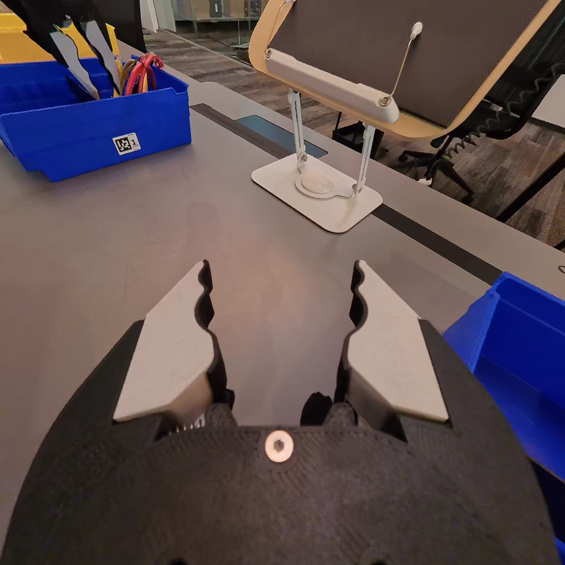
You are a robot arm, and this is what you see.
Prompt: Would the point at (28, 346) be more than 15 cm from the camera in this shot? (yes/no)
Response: yes

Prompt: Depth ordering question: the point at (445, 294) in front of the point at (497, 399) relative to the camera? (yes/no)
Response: no

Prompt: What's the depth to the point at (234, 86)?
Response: 269.3 cm

